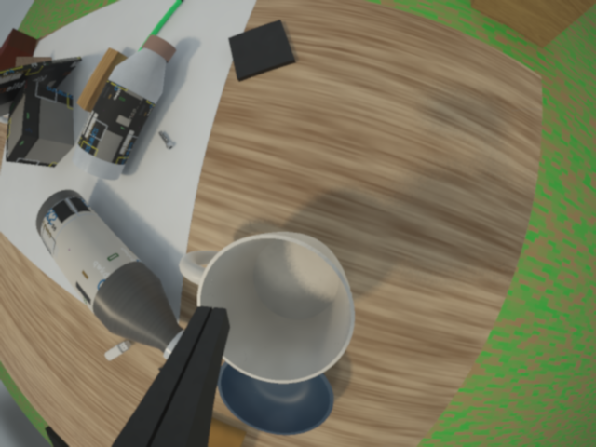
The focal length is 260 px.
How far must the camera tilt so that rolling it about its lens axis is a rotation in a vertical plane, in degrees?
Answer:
81 degrees.
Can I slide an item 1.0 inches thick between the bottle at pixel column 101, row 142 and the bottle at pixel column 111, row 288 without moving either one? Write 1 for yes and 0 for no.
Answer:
1
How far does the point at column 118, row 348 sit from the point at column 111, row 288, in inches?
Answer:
4.5 inches.
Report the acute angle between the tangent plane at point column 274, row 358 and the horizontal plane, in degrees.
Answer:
87 degrees.
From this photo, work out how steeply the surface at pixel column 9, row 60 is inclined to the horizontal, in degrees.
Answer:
90 degrees.
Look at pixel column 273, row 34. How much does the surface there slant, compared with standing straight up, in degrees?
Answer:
90 degrees.
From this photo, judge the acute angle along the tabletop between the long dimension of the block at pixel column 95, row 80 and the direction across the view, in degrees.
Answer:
56 degrees.
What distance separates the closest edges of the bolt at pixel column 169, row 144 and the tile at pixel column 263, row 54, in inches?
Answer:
3.0 inches.
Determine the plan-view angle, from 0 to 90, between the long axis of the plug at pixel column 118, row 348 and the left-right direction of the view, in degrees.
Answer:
34 degrees.
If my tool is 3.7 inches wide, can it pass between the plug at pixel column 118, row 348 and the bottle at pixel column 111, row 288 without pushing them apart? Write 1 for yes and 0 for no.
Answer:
0
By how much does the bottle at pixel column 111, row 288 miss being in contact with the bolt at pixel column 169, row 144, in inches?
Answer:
3.5 inches.
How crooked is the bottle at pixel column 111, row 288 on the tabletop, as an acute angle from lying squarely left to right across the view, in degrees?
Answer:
33 degrees.
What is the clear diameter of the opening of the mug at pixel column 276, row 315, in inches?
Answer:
2.9 inches.
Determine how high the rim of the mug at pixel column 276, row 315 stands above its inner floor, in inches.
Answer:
2.8 inches.
